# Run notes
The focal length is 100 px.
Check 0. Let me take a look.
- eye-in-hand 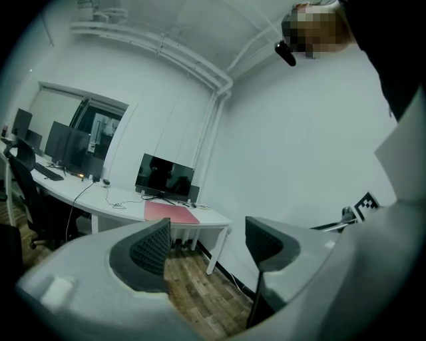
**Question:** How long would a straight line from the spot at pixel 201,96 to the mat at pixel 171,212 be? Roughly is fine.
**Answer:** 1.9 m

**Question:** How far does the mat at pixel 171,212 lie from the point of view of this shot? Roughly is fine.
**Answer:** 0.8 m

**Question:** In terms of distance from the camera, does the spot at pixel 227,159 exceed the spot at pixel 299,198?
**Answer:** yes

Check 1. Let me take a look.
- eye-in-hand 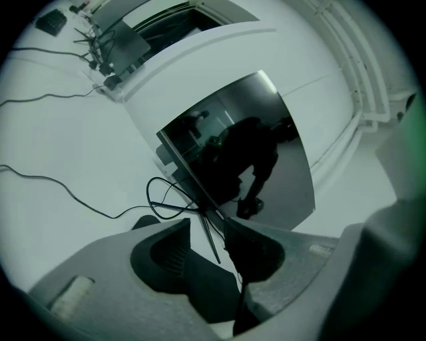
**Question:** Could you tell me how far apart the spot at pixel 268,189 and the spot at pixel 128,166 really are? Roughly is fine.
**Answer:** 0.4 m

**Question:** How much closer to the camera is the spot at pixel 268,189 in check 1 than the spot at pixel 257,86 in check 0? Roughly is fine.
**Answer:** 1.1 m

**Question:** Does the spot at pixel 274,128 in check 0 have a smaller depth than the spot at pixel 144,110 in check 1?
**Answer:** no

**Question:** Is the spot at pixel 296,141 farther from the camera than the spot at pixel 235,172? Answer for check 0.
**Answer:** no

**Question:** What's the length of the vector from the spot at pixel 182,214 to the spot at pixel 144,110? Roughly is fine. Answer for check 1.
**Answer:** 0.5 m

